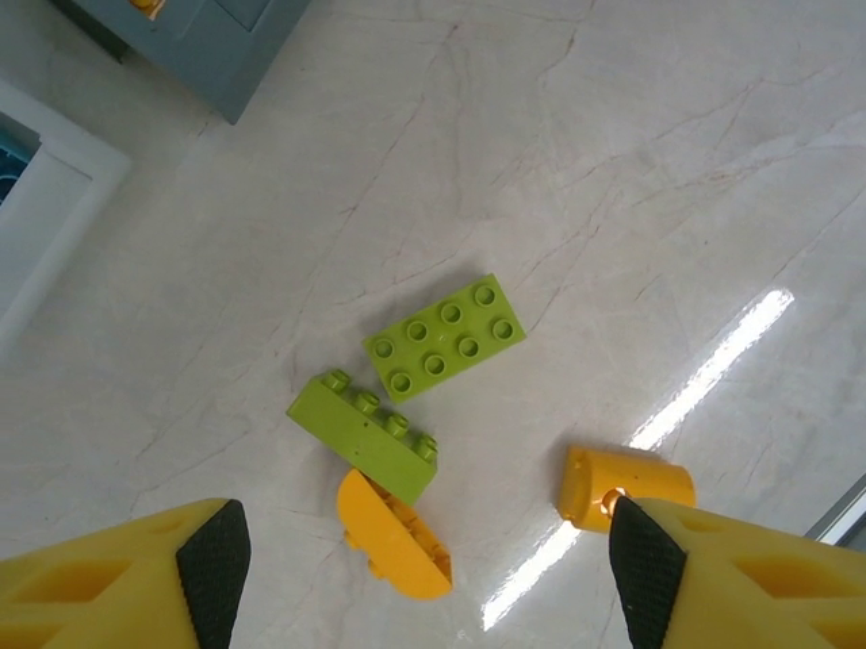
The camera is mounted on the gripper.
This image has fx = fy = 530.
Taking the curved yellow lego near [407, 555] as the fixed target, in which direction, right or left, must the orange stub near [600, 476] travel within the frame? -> left
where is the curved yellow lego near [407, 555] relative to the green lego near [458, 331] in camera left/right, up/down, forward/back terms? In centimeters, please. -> left: 2.1, down: 9.0, back: 1.2
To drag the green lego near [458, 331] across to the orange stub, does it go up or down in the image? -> down
